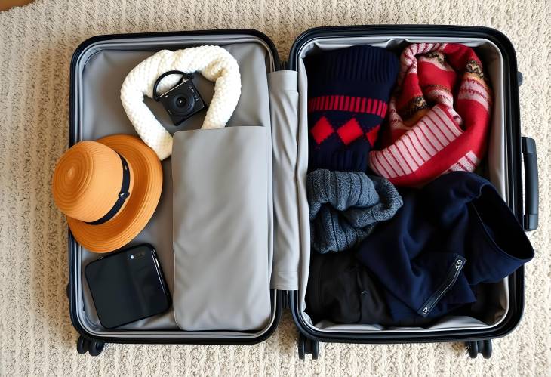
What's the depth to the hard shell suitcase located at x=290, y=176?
~107.9 cm

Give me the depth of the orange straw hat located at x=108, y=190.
~97.3 cm

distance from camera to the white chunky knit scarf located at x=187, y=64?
~105.9 cm

